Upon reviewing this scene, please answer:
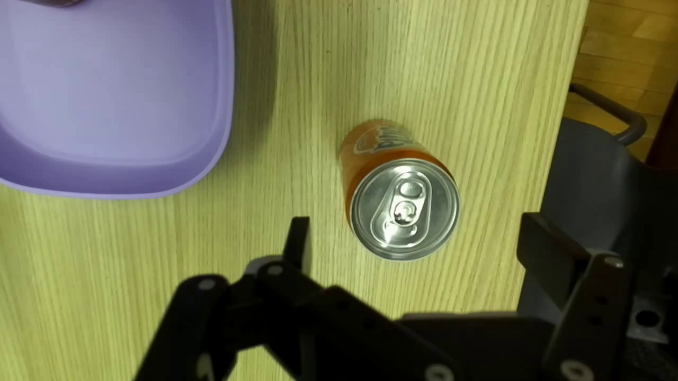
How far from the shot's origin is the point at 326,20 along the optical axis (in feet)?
0.825

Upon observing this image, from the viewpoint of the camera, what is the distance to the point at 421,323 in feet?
0.317

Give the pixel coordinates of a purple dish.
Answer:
[117, 80]

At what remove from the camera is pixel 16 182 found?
9.58 inches

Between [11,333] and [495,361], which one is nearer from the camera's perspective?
[495,361]

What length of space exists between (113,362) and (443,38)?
1.208ft

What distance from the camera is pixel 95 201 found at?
28.5 centimetres

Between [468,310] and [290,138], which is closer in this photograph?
[290,138]

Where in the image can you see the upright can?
(405, 211)

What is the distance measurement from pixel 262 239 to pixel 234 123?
0.297 feet

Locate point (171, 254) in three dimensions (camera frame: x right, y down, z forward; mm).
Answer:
(-132, 49, 300)

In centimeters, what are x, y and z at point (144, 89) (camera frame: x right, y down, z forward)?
(-13.1, -6.7, 25.8)

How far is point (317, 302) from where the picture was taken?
94 mm

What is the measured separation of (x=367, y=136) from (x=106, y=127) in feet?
0.589

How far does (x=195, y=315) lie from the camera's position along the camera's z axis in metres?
0.096

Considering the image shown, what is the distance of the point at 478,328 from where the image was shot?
0.309ft

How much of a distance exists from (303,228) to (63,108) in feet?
0.713

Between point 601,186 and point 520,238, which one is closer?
point 520,238

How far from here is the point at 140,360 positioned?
332mm
